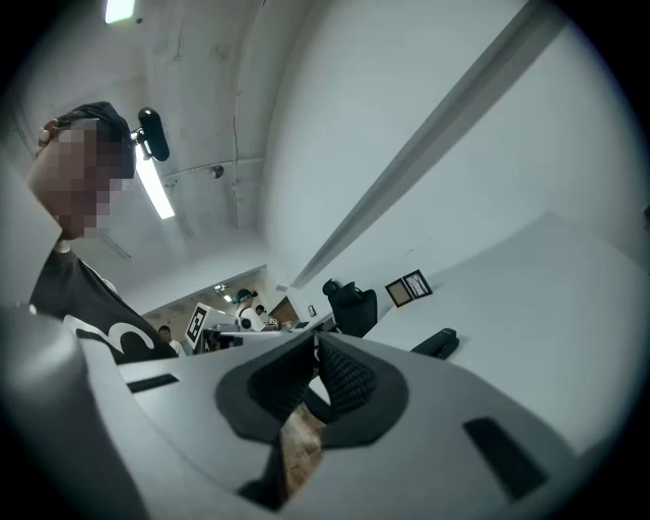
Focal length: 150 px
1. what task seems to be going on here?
someone wearing a cap seems to be recording or working with a gripper in a white-walled workspace, but no object is clearly being handled.
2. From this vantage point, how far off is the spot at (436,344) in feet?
It's 0.9 feet away.
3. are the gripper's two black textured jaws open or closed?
open
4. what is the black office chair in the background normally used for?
it's normally used for sitting on, like at a desk.
